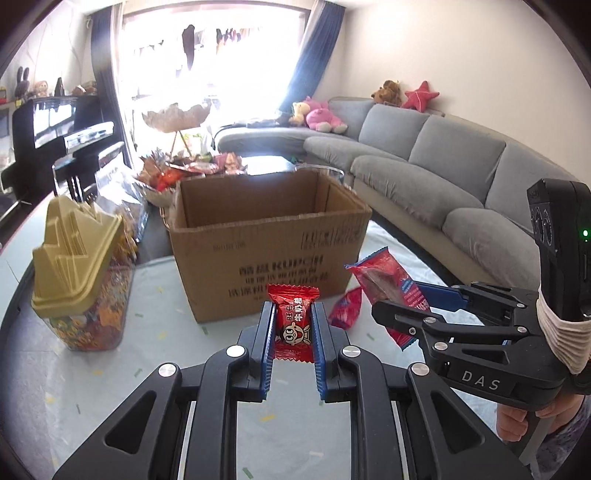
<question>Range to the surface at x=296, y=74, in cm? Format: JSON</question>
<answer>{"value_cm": 210.2}</answer>
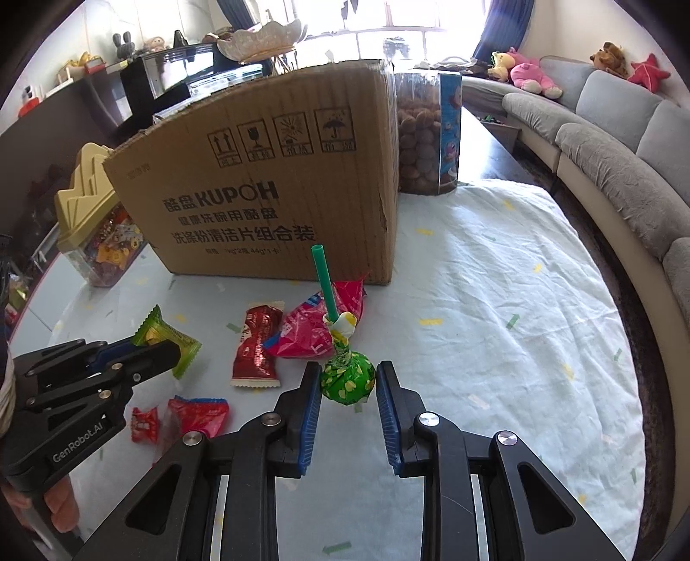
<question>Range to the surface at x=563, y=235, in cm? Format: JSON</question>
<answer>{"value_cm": 20.6}</answer>
